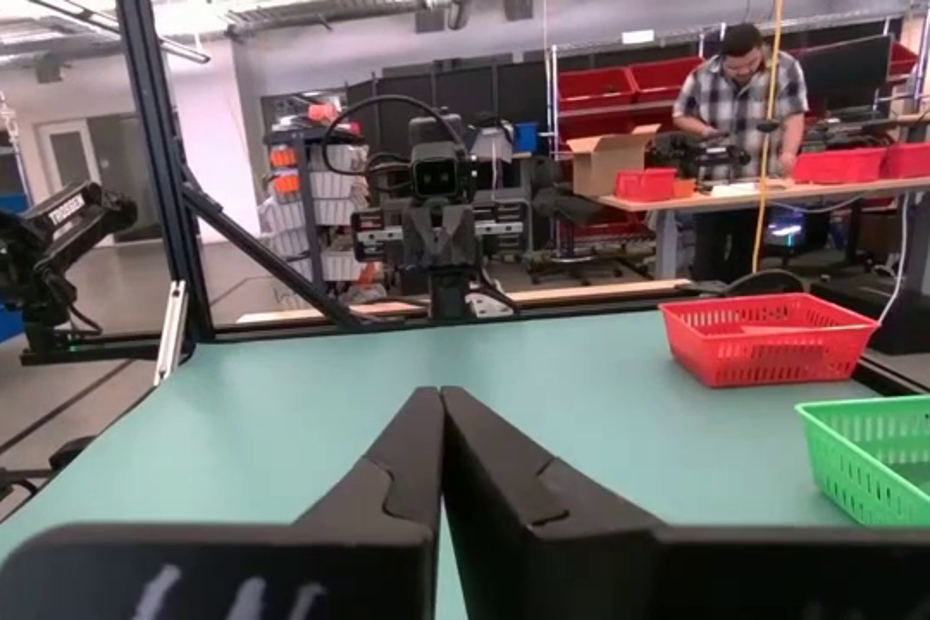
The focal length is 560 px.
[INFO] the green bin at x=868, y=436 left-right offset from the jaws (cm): right by 30.2
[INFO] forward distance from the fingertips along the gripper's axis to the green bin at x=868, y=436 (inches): 8.3
